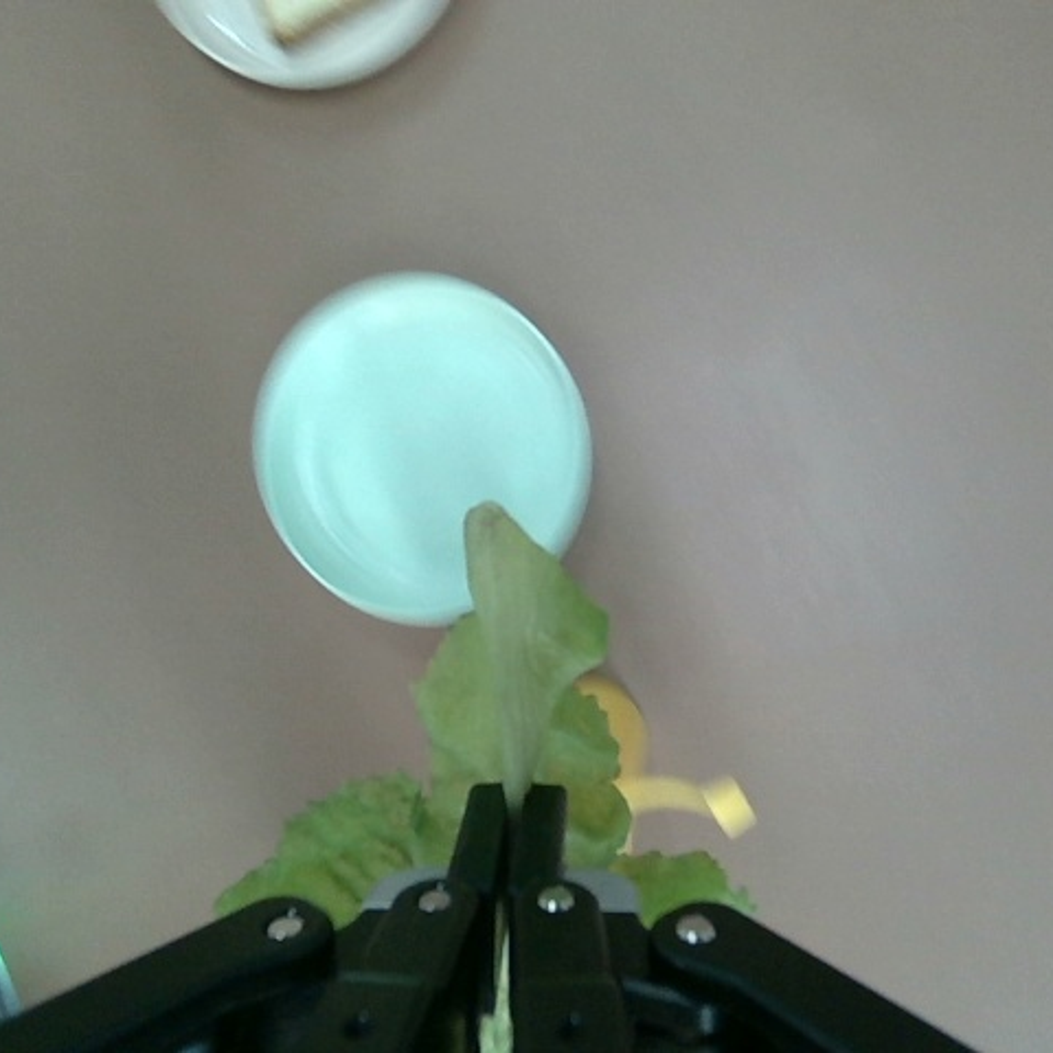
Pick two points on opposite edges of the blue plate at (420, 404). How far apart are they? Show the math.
Real size ~ 19.8 cm
Opposite edges: (278, 528), (558, 356)
Size in the image = sqrt((558 - 278)**2 + (528 - 356)**2) = 329 px
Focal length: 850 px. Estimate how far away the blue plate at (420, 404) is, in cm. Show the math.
Depth = focal length * real size / size in the image = 850 * 19.8 / 329 = 51.2 cm
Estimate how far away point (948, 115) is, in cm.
46.7
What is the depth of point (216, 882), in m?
0.559
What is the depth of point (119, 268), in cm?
54.2
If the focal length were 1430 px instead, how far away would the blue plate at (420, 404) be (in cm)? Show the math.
Depth = focal length * real size / size in the image = 1430 * 19.8 / 329 = 86.1 cm
